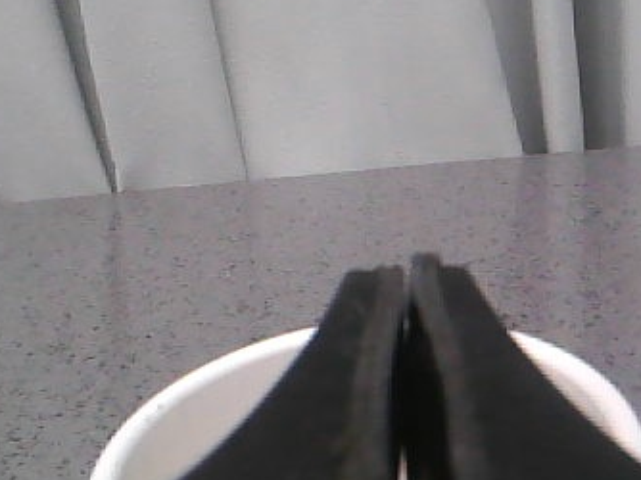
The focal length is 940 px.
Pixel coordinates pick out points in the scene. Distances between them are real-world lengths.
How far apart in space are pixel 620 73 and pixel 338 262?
0.279 m

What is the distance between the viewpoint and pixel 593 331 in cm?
39.0

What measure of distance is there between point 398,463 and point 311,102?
1.808 ft

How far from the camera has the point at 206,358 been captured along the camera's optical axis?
0.411 m

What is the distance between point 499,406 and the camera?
84 millimetres

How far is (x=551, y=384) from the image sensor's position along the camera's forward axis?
0.294ft

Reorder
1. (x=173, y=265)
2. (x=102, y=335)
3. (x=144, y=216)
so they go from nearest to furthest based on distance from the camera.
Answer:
(x=102, y=335), (x=173, y=265), (x=144, y=216)

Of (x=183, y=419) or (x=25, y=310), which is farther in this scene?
(x=25, y=310)

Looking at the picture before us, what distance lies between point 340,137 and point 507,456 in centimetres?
57.9

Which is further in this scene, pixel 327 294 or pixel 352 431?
pixel 327 294

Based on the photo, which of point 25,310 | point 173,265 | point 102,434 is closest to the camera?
point 102,434

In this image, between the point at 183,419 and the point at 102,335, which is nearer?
the point at 183,419

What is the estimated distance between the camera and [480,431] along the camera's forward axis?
0.080m

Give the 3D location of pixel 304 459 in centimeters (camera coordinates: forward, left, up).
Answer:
(7.7, 0.1, -1.7)

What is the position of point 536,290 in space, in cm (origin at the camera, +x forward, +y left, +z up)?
(43.2, -9.9, -2.4)

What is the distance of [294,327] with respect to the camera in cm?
42.8

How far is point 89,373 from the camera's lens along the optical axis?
1.354 feet

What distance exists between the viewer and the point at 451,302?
109 millimetres

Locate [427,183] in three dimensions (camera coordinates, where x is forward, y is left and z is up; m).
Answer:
(0.601, -0.068, 0.036)

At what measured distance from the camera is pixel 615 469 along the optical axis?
7.4cm

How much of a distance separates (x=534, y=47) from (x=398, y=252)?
0.724 ft

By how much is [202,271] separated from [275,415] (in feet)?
1.394
